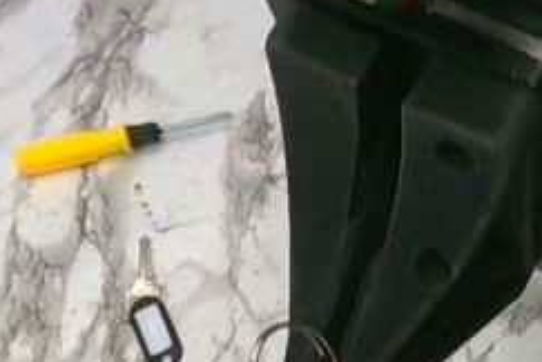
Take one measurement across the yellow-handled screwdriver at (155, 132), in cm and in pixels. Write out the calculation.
Actual size ~ 14.4 cm
Opposite edges: (16, 162), (232, 116)
Apparent size = sqrt((232 - 16)**2 + (162 - 116)**2) = 221 px
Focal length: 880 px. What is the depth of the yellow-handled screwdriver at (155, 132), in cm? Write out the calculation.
Depth = focal length * actual size / apparent size = 880 * 14.4 / 221 = 57.3 cm
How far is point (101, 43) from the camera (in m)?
0.609
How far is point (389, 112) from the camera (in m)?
0.169
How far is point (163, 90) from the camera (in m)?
0.576
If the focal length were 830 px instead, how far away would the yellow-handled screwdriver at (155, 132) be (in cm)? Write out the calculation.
Depth = focal length * actual size / apparent size = 830 * 14.4 / 221 = 54.1 cm
